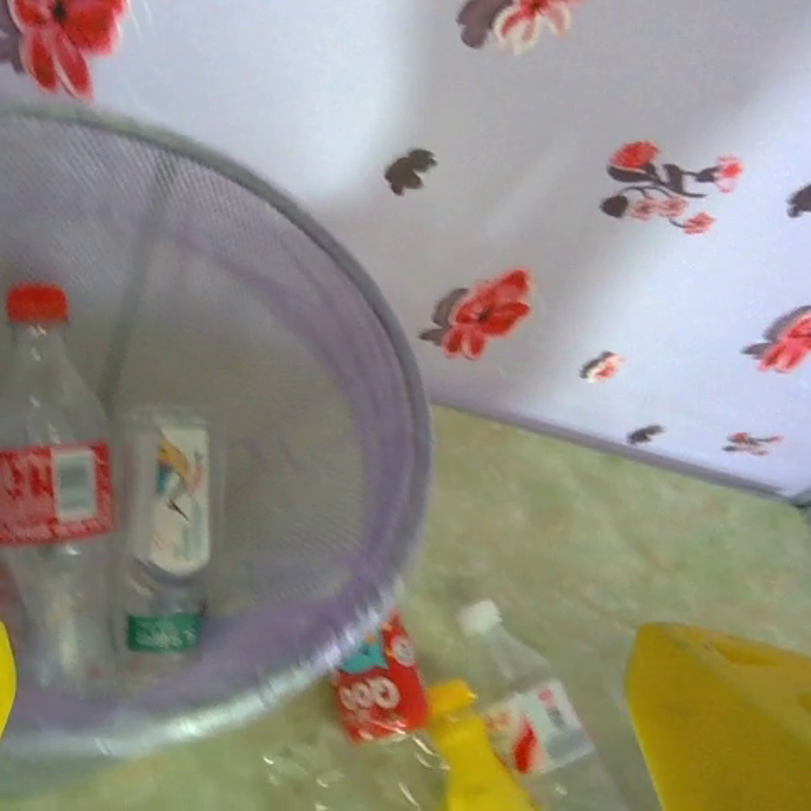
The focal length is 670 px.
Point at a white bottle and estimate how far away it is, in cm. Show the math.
Pixel: (541, 739)
Edges: (491, 736), (566, 696)
Span in the image = √((566 − 491)² + (736 − 696)²) = 85 px
Actual span ≈ 6.1 cm
Distance from the camera = focal length × actual span ÷ span in the image = 670 × 6.1 ÷ 85 = 48.1 cm
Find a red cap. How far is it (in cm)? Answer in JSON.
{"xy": [31, 303], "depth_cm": 33.7}
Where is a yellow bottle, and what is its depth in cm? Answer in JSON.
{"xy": [482, 784], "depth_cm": 43.0}
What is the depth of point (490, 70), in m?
0.46
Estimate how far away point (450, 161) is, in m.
0.51
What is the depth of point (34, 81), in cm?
45.7
